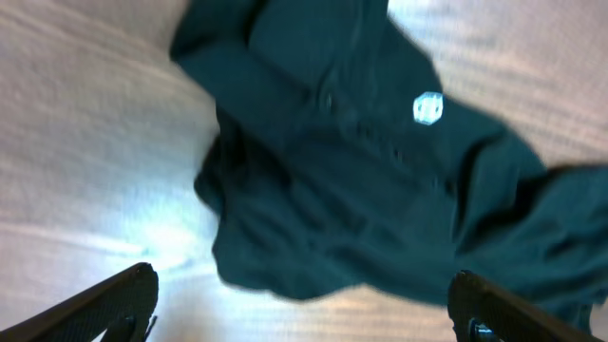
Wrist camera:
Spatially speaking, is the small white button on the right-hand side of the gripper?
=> Yes
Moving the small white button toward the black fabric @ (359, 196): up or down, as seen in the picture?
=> down
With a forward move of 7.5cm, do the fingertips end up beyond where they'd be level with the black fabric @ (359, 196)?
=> No
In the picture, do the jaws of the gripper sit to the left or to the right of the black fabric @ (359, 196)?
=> left
